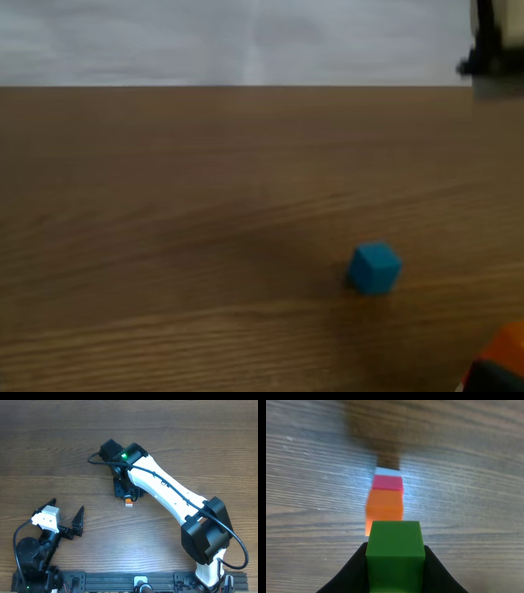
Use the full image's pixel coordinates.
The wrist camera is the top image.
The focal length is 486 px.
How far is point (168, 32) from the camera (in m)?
0.594
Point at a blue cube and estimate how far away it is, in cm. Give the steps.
Location: (372, 267)
Edges: (346, 268), (400, 268)
Apparent span = 400 - 346 = 54 px
Real span: about 3.9 cm
Depth = focal length * real span / apparent span = 486 * 3.9 / 54 = 35.1 cm
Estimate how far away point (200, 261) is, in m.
0.371
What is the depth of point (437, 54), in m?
0.727
